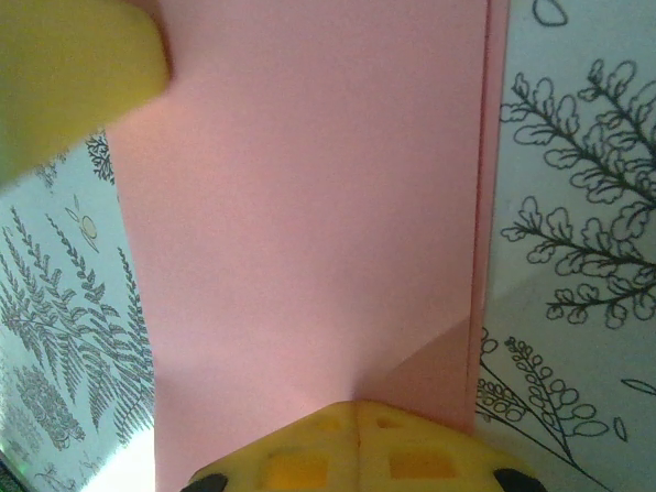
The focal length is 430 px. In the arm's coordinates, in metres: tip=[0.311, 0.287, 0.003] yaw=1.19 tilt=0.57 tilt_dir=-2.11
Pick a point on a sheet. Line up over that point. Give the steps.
Sheet: at (308, 216)
Spot straight below the gripper: (360, 423)
Error right in the picture: about -0.010 m
Error up in the picture: about 0.046 m
Picture right, in the arm's axes = (cos(yaw), sin(yaw)) = (cos(1.19), sin(1.19)) = (0.372, 0.928)
Picture up, in the arm's axes = (-sin(yaw), cos(yaw)) = (-0.928, 0.372)
Move = error right * picture right + error up * picture up = -0.010 * (0.372, 0.928) + 0.046 * (-0.928, 0.372) = (-0.046, 0.008) m
New position = tip + move = (0.311, 0.287) + (-0.046, 0.008) = (0.265, 0.295) m
Distance to move = sqrt((-0.046)^2 + 0.008^2) = 0.047 m
Already lined up (within 0.02 m)? 0.047 >= 0.02, so no
